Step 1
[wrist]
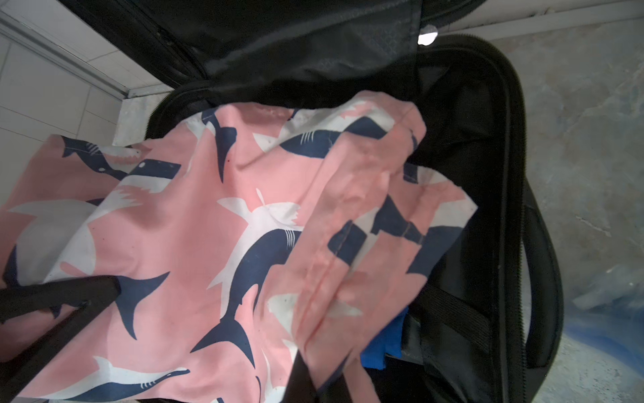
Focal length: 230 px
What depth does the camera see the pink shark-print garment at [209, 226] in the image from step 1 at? 0.178 m.
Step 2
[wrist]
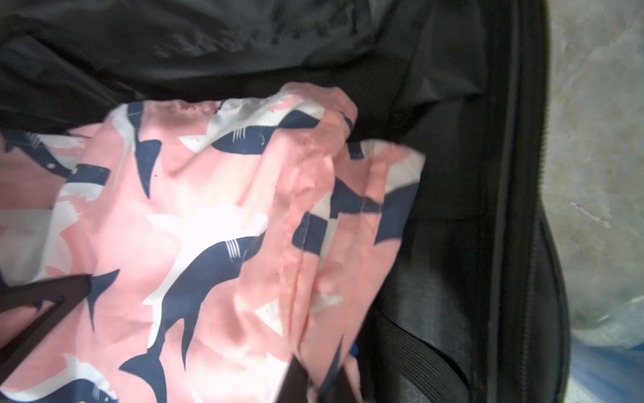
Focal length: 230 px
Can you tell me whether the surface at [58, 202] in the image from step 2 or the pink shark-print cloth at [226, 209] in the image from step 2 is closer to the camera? The pink shark-print cloth at [226, 209] in the image from step 2.
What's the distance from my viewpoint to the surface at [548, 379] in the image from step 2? 0.104 m.
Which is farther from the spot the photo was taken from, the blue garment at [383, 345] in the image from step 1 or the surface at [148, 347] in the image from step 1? The blue garment at [383, 345] in the image from step 1.
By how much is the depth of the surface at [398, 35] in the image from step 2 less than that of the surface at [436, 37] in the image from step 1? 0.050 m.
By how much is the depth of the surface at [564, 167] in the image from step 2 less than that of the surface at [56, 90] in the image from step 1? 0.362 m.
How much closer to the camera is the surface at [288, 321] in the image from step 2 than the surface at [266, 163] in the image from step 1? 0.076 m.
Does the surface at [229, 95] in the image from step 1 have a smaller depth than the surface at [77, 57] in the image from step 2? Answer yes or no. No.
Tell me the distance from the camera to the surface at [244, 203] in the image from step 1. 0.171 m.
